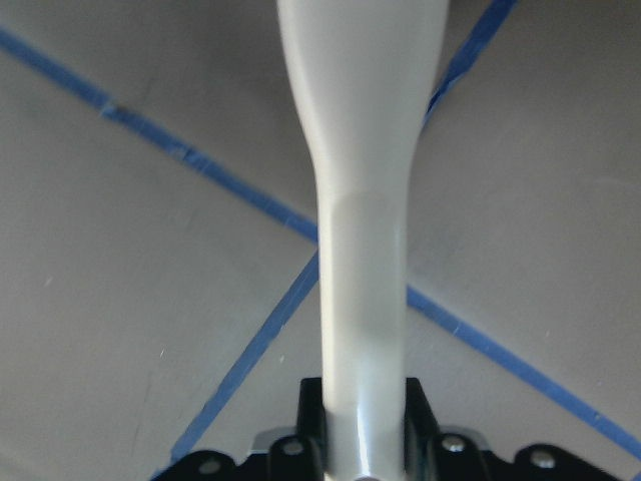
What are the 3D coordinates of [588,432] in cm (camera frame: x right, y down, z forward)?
(15.6, 11.6, 28.0)

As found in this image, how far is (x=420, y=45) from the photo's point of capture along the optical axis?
0.128 m

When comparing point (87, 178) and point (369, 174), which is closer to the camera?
point (369, 174)

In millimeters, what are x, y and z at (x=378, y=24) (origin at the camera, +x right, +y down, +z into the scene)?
(13, -56, 122)

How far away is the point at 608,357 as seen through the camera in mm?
266

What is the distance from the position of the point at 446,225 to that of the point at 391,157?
0.118 metres

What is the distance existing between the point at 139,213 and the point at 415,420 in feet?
0.579

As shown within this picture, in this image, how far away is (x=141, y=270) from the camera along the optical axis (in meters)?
0.252

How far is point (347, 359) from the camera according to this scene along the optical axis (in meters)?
0.133

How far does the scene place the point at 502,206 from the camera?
236 mm

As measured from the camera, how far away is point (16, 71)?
0.715 feet

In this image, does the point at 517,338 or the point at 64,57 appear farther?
the point at 517,338

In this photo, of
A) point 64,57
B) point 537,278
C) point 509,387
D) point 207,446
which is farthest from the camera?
point 207,446

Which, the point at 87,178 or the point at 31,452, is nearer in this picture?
the point at 87,178

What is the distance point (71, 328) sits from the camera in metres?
0.267

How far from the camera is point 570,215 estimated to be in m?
0.236

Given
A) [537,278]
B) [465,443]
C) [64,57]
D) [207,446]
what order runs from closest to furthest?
[465,443], [64,57], [537,278], [207,446]

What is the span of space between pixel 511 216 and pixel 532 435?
0.139m

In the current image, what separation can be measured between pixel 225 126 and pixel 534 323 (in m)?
0.194

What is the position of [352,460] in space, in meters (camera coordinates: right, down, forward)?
(0.007, 0.062, 0.132)

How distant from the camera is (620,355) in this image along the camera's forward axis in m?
0.266

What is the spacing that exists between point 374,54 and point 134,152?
151mm
